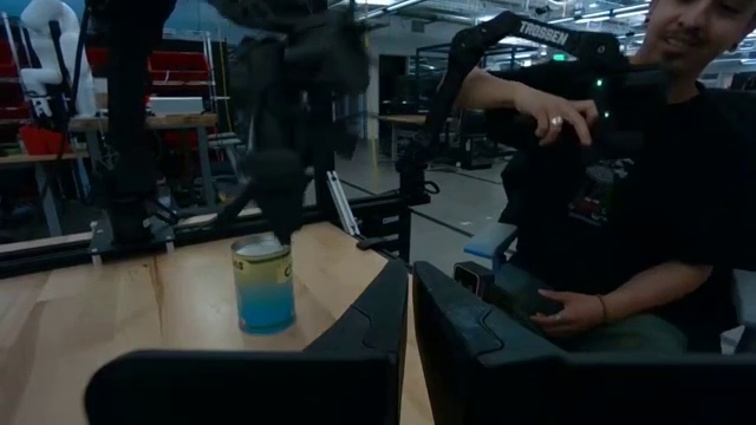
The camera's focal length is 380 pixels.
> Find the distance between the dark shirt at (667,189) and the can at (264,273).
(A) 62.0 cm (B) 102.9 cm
A
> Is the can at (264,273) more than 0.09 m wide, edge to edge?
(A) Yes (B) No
B
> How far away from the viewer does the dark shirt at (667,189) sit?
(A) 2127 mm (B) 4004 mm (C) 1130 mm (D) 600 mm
D
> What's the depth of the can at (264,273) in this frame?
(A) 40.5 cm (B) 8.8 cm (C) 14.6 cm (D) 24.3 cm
A
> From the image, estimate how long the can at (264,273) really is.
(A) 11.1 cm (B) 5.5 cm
A
